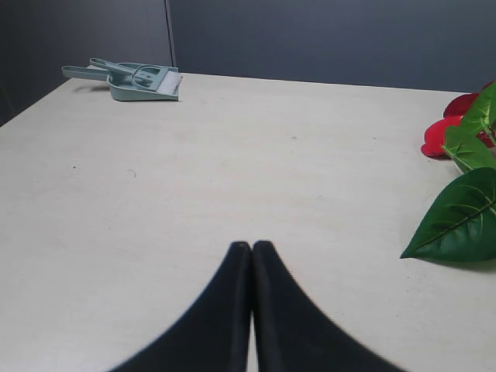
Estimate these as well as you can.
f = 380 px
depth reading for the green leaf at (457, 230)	33.0 centimetres
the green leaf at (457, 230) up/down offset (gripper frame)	9.4 centimetres down
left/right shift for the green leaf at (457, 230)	17.9 centimetres to the right
